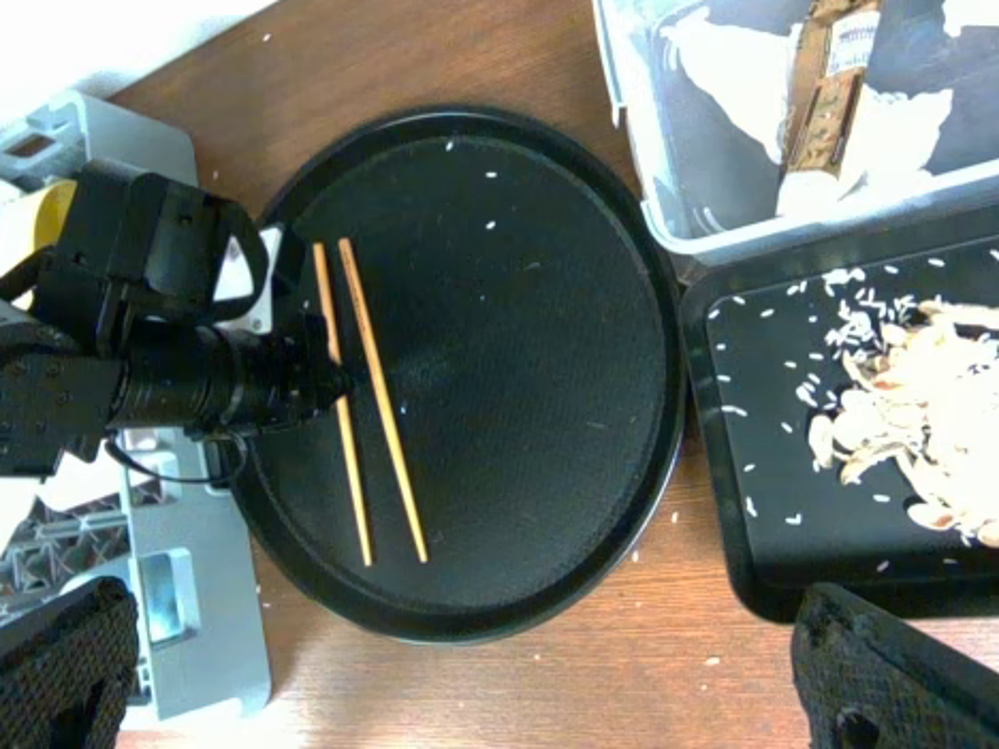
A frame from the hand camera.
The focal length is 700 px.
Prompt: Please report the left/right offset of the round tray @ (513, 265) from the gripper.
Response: right by 0.032 m

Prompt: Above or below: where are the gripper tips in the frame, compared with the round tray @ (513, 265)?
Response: below

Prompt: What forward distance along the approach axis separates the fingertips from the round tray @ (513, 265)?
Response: 0.374 m

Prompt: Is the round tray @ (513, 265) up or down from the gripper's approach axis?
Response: down

